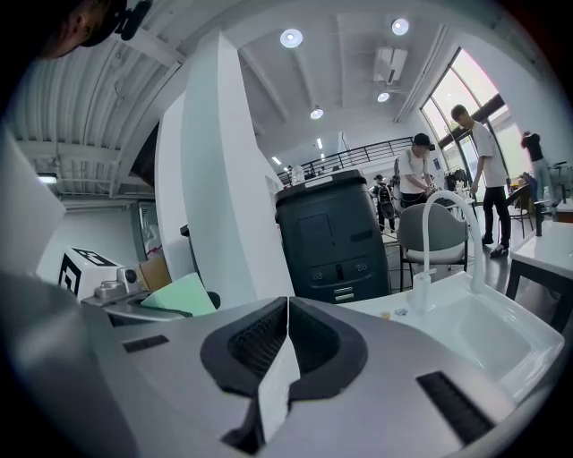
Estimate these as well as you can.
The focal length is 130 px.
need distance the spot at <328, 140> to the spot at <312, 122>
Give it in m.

Between the spot at <328, 140> and the spot at <312, 122>, the distance is 1.10 m.

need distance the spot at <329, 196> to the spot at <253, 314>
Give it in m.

Between the spot at <329, 196> and the spot at <253, 314>, the distance is 0.64 m.

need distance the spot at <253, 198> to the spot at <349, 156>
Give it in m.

Between the spot at <253, 198> and the spot at <349, 156>, the distance is 6.39 m.

